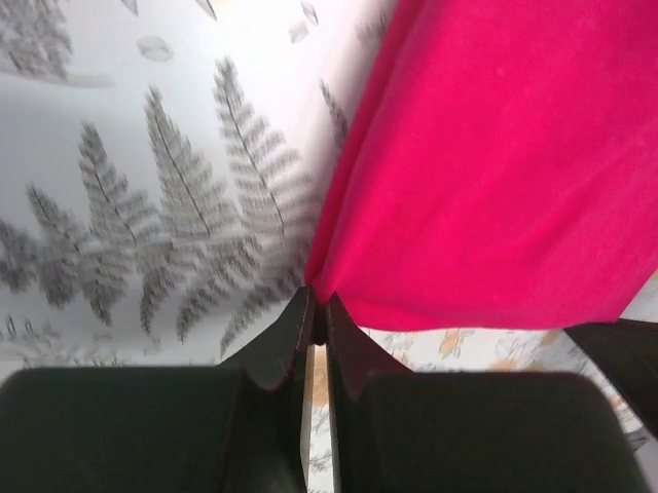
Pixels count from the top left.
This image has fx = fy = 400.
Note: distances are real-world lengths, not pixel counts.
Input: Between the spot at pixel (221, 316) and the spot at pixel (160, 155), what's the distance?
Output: About 62 mm.
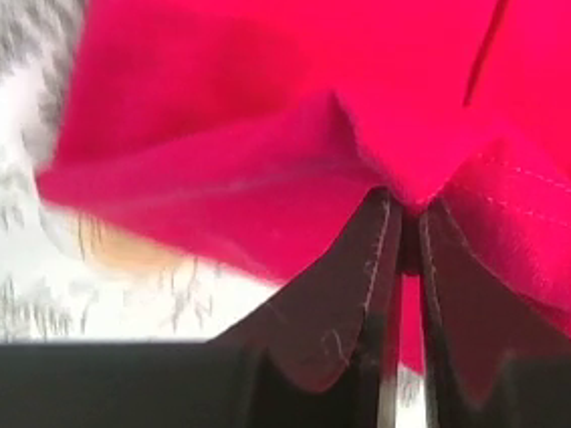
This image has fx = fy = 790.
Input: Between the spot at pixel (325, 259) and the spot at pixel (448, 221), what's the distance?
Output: About 27 mm.
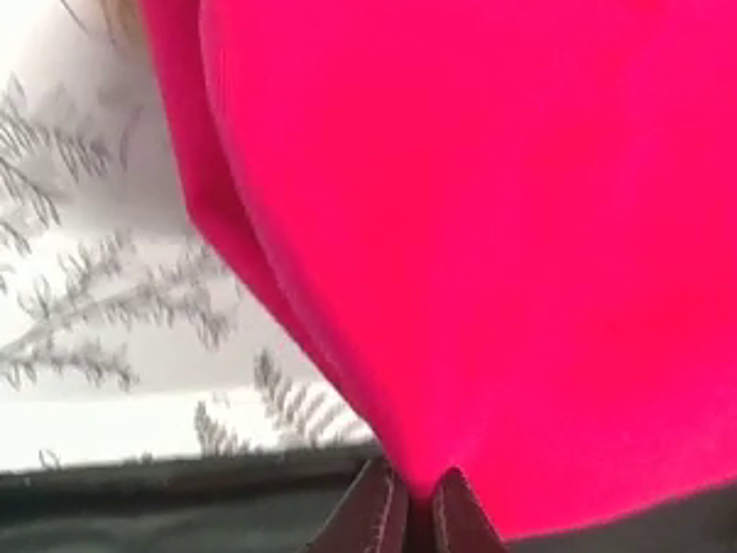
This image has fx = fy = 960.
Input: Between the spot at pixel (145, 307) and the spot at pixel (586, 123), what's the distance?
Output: About 112 mm.
